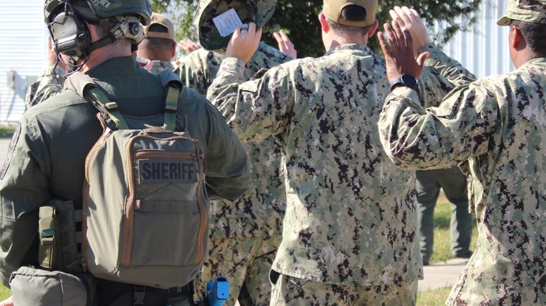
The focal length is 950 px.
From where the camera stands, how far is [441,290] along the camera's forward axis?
8251 millimetres

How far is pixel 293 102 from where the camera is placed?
4321mm

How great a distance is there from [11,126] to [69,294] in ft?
120

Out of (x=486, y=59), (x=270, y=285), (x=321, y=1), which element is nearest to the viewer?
(x=270, y=285)

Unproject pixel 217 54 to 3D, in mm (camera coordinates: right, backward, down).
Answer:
(-306, -5262, -544)

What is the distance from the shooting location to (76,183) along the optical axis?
2953mm

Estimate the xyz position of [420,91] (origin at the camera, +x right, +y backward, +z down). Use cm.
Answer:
(69, -445, -29)

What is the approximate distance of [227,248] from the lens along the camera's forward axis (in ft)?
16.4

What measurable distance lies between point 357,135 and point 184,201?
1.60 meters

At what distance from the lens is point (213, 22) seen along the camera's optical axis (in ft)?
16.5

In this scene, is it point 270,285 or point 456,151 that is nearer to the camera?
point 456,151

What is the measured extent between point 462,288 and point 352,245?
26.8 inches

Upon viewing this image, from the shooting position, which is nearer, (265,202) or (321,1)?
(265,202)

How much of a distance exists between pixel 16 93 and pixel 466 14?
27569mm

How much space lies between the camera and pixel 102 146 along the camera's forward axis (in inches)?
112

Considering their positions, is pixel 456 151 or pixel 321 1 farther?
pixel 321 1

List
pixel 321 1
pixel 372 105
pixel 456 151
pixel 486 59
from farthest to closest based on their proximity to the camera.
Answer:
pixel 486 59 > pixel 321 1 > pixel 372 105 > pixel 456 151

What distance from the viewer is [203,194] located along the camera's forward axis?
119 inches

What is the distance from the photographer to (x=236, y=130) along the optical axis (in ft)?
13.9

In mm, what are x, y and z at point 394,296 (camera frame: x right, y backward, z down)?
(554, -4328, 656)

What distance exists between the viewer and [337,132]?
14.1ft

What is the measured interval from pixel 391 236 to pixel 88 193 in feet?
5.96

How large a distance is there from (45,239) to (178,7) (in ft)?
31.3
